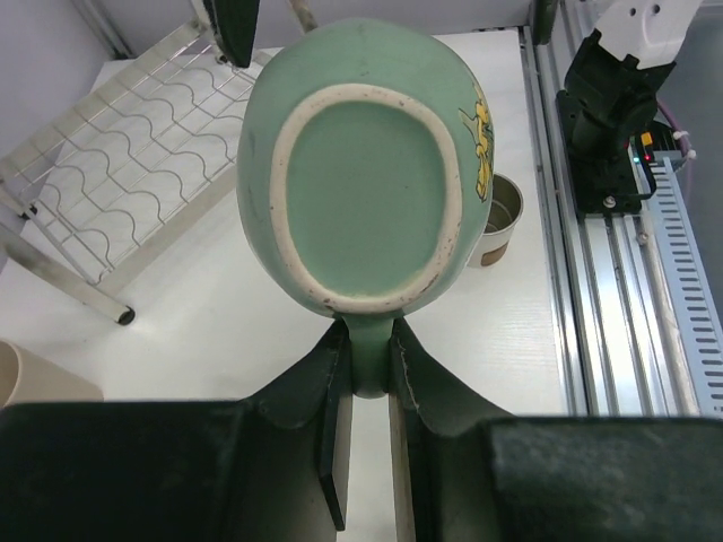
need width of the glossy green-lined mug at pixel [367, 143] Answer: About 6.1 centimeters, judging by the image.
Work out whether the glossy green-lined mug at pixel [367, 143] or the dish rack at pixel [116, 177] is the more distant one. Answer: The dish rack, by depth.
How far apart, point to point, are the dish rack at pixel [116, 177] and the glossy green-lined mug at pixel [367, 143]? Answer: They're about 59.4 centimeters apart.
